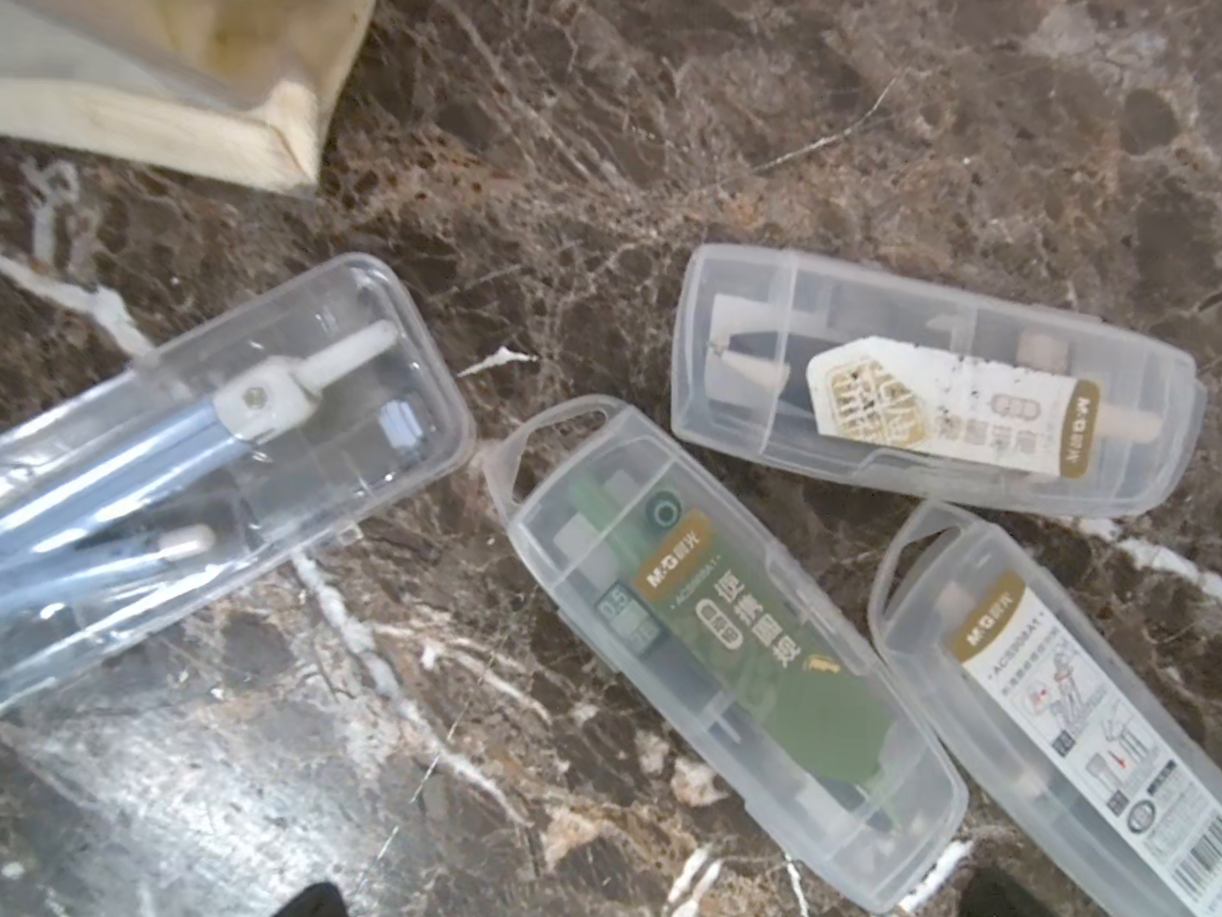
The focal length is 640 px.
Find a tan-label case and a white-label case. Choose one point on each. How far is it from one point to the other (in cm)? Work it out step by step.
Tan-label case: at (939, 382), depth: about 14.6 cm
White-label case: at (1074, 739), depth: about 15.8 cm
Difference across the image: about 8.8 cm
Depth difference = 15.8 - 14.6 = 1.2 cm
Straight-line distance = sqrt(difference across the image^2 + depth difference^2) = sqrt(8.8^2 + 1.2^2) = 8.9 cm
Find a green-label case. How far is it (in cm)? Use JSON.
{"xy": [732, 648], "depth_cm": 14.4}
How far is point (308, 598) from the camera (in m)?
0.15
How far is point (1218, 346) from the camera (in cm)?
17.7
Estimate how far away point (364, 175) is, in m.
0.14
